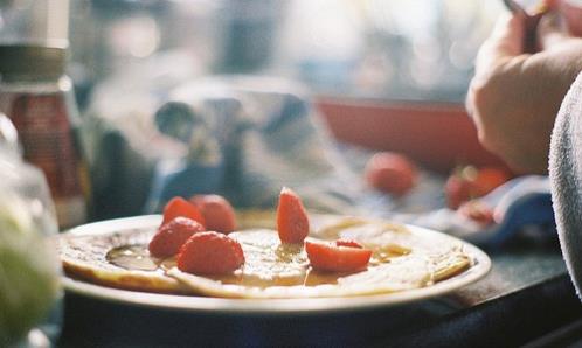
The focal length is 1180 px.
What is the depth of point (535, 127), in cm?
77.4
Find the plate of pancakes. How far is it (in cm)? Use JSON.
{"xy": [268, 268], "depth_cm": 74.4}
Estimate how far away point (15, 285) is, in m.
0.579
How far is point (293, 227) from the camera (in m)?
0.808
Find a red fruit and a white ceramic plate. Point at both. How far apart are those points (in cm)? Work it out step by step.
Red fruit: pixel (335, 257), depth ≈ 74.0 cm
White ceramic plate: pixel (263, 303), depth ≈ 65.1 cm
Difference in the image plane ≈ 4.7 cm
Depth difference = 74.0 − 65.1 = 8.9 cm
Total distance = √(difference in the image plane² + depth difference²) = √(4.7² + 8.9²) = 10.1 cm
